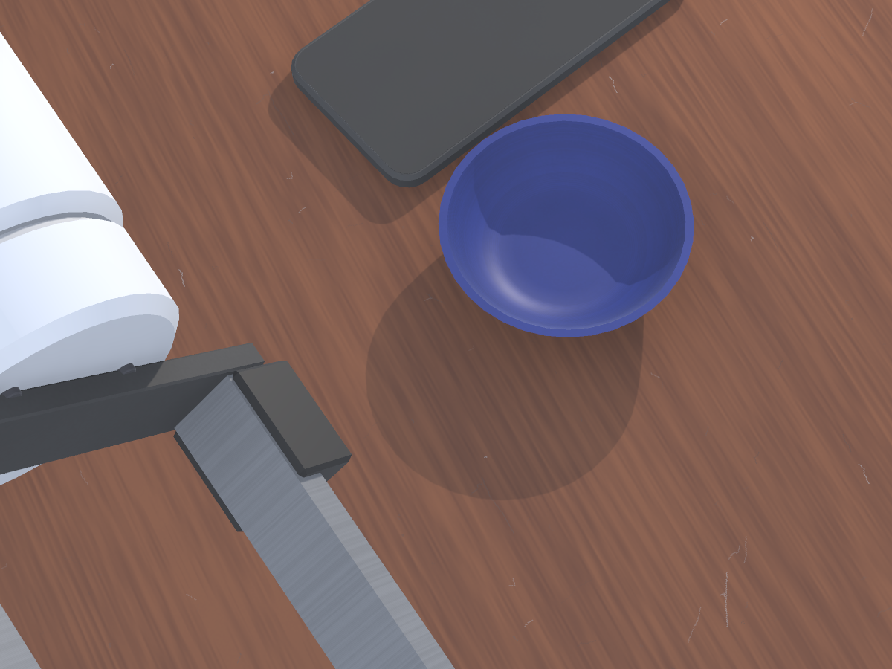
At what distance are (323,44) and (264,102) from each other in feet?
0.105

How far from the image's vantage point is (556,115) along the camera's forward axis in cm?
74.1

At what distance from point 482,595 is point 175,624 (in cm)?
10.5

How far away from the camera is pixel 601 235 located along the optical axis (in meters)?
0.739

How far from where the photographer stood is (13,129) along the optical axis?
15.48 inches

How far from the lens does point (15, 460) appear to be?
400mm

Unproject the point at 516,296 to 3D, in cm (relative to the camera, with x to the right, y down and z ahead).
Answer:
(2.5, -1.4, 72.8)

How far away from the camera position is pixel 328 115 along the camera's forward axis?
764 mm

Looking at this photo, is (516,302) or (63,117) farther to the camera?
(63,117)

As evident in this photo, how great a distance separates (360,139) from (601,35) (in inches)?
4.01

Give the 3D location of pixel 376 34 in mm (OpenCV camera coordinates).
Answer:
(-27, -115, 776)

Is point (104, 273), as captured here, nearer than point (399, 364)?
Yes

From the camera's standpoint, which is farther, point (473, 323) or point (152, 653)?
point (473, 323)

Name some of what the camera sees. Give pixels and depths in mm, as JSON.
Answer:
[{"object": "bowl", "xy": [566, 225], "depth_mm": 742}]

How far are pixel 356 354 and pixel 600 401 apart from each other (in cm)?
8.9

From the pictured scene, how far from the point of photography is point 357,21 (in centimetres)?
77.8

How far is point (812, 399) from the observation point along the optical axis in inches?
28.07

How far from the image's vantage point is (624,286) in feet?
2.390
